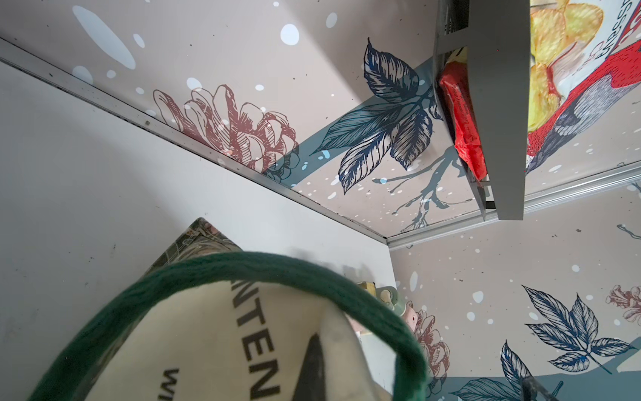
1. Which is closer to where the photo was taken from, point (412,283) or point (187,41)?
Point (187,41).
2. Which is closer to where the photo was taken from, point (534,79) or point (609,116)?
Point (534,79).
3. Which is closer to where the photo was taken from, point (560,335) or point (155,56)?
Point (155,56).
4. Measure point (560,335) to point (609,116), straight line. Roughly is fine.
515 millimetres.
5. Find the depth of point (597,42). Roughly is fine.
227 millimetres.
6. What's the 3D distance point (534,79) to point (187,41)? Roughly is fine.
353 millimetres.
